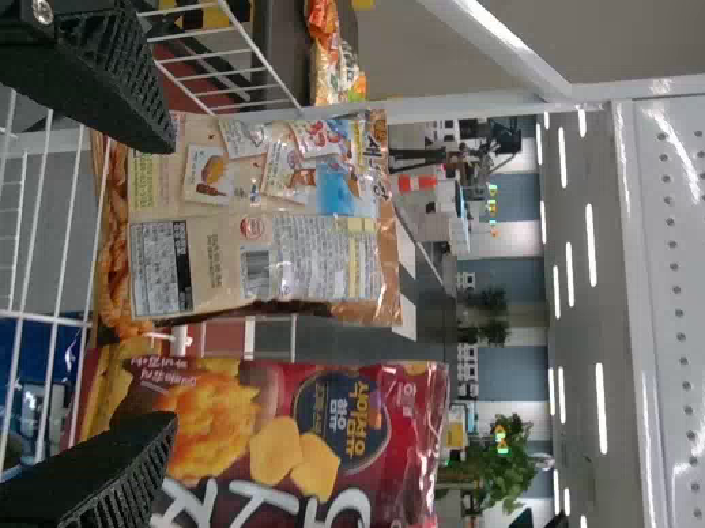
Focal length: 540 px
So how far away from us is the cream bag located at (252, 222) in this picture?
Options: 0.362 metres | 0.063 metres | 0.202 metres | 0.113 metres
0.362 metres

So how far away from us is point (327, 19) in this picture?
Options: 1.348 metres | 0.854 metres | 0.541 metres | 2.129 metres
1.348 metres

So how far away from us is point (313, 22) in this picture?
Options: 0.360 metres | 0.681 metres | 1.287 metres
1.287 metres

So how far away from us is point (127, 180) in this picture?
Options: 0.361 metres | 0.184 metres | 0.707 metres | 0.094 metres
0.361 metres

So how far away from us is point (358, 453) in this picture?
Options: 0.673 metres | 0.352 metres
0.352 metres

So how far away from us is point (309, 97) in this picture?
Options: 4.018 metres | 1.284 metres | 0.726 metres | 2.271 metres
1.284 metres

